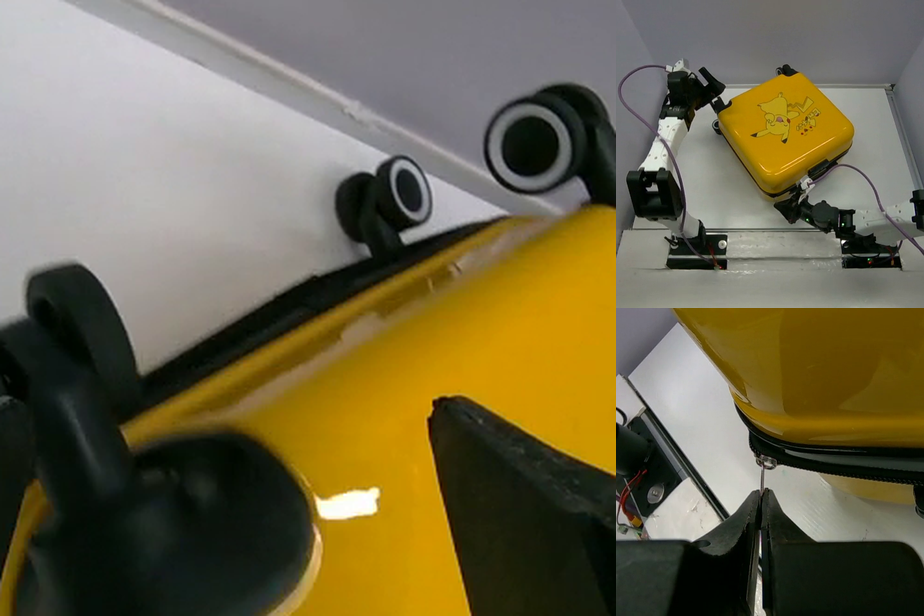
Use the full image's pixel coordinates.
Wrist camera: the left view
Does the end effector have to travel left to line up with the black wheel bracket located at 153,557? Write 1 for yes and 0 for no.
1
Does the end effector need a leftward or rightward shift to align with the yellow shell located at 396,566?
Right, as far as I can tell.
